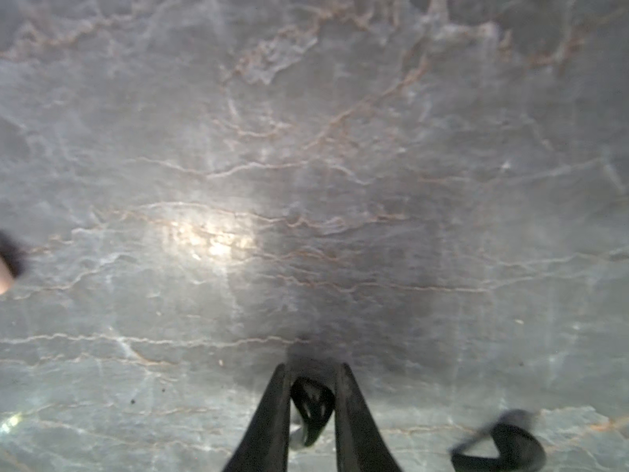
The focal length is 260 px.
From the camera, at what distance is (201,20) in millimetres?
63

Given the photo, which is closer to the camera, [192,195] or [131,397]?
[192,195]

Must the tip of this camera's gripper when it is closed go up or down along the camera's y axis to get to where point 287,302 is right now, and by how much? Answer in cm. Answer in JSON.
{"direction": "up", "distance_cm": 2.7}

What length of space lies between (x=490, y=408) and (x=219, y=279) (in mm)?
111

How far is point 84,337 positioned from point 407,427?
12.8 cm

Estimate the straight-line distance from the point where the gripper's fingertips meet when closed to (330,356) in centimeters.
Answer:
1.0

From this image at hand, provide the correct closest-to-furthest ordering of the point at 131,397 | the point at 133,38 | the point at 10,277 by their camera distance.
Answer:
the point at 133,38 < the point at 10,277 < the point at 131,397

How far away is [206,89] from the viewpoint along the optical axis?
68 mm

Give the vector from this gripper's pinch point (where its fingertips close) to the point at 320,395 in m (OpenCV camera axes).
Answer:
(0.003, 0.006, 0.002)

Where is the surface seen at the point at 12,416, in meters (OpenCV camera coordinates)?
(-0.130, 0.072, 0.113)

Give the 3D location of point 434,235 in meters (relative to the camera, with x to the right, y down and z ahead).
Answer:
(0.036, 0.000, 0.081)

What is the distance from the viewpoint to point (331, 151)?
0.240 ft

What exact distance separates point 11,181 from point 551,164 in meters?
0.157

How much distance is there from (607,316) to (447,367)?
2.07 inches

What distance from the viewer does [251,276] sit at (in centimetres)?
8.7

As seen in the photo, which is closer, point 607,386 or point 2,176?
point 2,176

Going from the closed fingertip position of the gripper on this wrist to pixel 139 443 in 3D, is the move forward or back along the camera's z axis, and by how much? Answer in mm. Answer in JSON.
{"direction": "forward", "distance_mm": 20}

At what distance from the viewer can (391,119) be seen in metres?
0.070

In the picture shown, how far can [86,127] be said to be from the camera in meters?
0.072

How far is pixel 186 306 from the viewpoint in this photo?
0.300 ft

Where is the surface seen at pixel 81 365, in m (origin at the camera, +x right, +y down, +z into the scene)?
(-0.090, 0.047, 0.102)

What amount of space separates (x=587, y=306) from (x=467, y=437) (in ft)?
0.212

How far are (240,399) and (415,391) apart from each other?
2.67 inches

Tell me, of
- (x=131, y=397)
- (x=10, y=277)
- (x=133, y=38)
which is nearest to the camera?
(x=133, y=38)

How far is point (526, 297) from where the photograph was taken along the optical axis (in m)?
0.087

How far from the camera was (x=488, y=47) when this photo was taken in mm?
64

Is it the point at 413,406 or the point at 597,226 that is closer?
the point at 597,226
